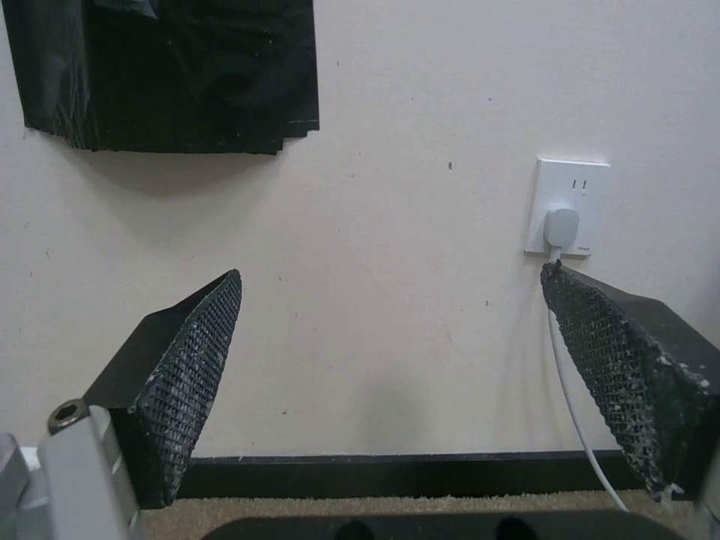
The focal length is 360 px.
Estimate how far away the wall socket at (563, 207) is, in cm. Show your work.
Actual size ≈ 8.7 cm
Endpoints: (533, 203), (602, 213)
Size in pixels = √((602 − 533)² + (213 − 203)²) = 70 px
Distance from the camera = focal length × actual size ÷ size in pixels = 360 × 8.7 ÷ 70 = 44.7 cm
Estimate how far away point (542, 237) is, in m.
0.44
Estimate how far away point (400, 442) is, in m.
0.52
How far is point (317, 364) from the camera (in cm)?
48.7
